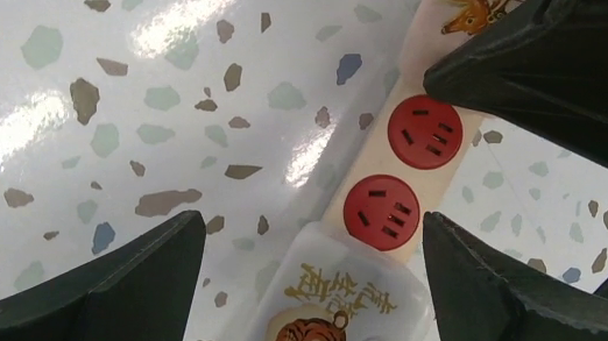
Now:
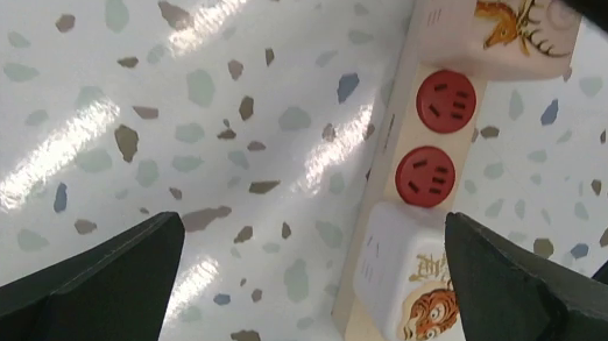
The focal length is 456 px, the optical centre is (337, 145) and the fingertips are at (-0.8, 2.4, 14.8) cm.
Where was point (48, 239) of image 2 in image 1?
out of view
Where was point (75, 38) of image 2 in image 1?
out of view
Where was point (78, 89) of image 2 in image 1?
[31, 27]
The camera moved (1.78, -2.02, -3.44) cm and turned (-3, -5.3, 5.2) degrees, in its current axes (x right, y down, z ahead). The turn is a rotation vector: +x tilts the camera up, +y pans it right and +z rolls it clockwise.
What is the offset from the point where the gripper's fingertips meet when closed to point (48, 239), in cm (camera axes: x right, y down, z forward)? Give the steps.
Match in image 1: out of view, so can't triangulate
Depth: about 24.5 cm
Right of the camera: about -15.7 cm
Down from the camera: about 5.1 cm
From the fingertips = (right, down, depth) - fingertips = (-15.7, 5.1, 24.5) - (-0.8, 2.4, 14.8) = (-14.9, 2.7, 9.7) cm
Would the fingertips close on that exact spot? no
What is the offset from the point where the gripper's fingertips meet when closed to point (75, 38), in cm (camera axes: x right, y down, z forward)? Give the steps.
Match in image 1: out of view, so can't triangulate
Depth: about 23.6 cm
Right of the camera: about -13.7 cm
Down from the camera: about -5.6 cm
From the fingertips = (right, down, depth) - fingertips = (-13.7, -5.6, 23.6) - (-0.8, 2.4, 14.8) = (-12.9, -8.0, 8.8) cm
Would the fingertips close on that exact spot? no
